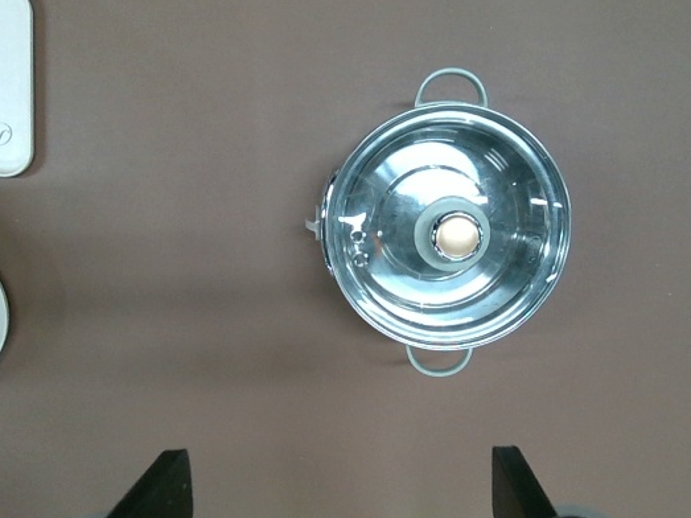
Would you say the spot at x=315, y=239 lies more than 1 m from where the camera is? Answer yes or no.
no
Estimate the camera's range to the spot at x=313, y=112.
0.62 m
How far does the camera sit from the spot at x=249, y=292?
0.65 m
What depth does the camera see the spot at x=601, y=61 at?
0.60 m
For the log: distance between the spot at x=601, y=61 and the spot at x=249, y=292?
0.51 m
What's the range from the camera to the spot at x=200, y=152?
0.63 m
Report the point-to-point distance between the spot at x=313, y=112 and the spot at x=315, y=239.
0.15 m
